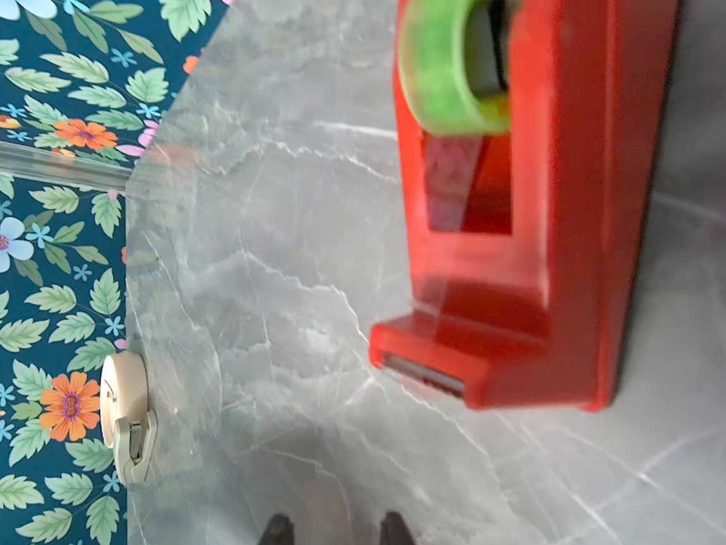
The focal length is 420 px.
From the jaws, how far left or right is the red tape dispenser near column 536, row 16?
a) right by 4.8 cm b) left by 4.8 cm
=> a)
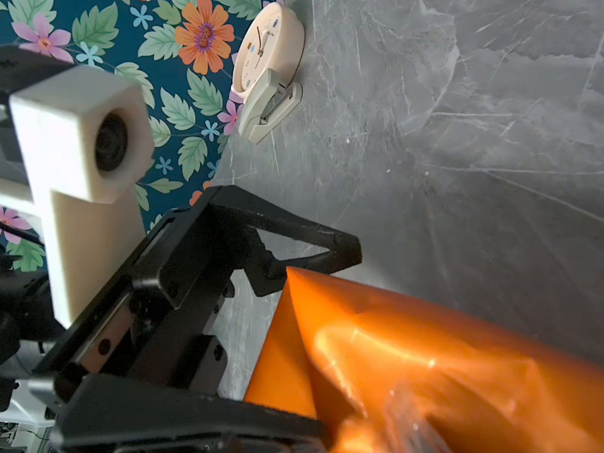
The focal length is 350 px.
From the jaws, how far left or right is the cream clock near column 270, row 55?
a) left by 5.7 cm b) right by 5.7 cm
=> a)
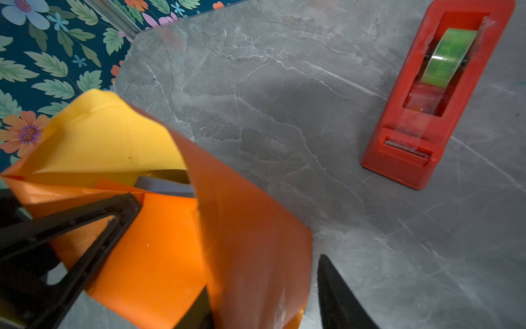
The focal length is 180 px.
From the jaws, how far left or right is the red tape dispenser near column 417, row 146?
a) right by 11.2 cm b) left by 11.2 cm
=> a)
